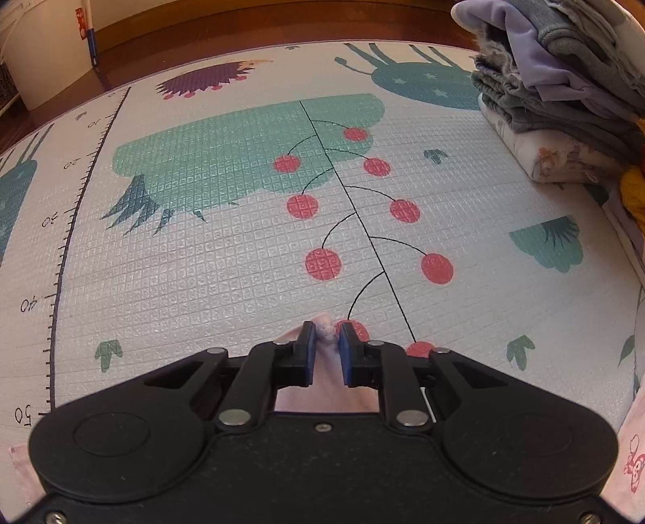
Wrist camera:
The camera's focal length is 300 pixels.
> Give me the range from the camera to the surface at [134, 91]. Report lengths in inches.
14.6
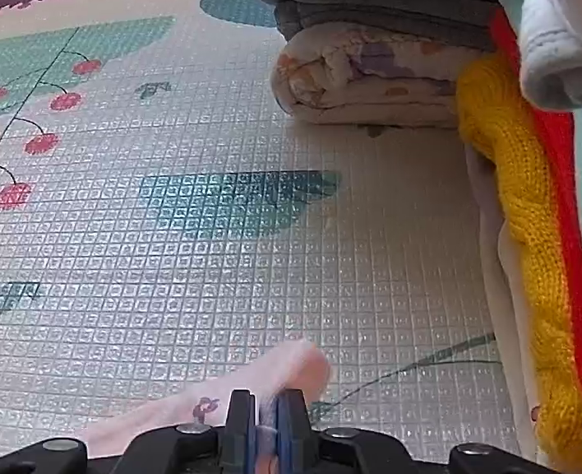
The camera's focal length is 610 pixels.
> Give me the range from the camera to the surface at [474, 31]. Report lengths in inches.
12.1
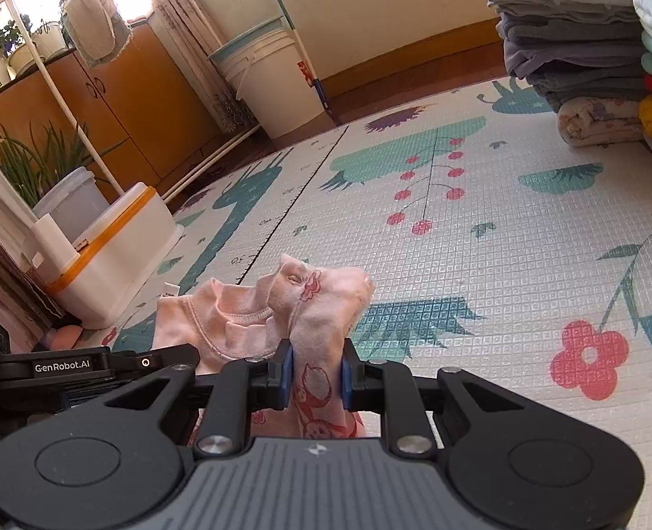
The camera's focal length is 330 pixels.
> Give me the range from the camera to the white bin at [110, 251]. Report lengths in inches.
26.5
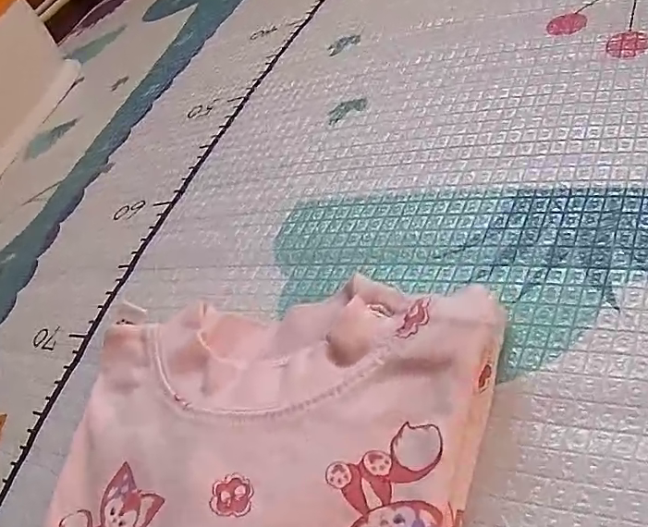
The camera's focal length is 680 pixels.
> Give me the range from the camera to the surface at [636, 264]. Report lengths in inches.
8.7
